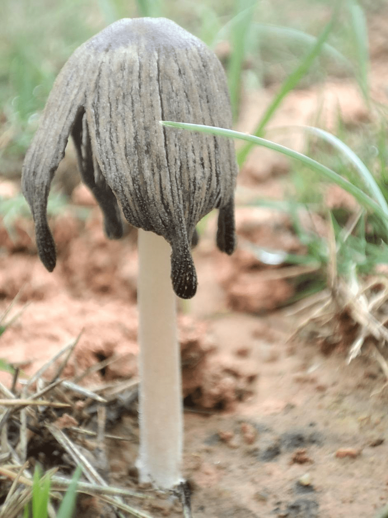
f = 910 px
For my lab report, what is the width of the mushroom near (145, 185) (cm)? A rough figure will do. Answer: 3cm
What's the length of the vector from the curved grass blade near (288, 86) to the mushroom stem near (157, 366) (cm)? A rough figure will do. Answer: 7cm
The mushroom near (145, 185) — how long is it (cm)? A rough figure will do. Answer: 8cm
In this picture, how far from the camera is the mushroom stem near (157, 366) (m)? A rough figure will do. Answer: 0.17m
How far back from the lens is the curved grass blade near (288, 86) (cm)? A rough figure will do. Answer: 20cm
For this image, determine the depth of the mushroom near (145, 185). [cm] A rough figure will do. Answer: 15cm
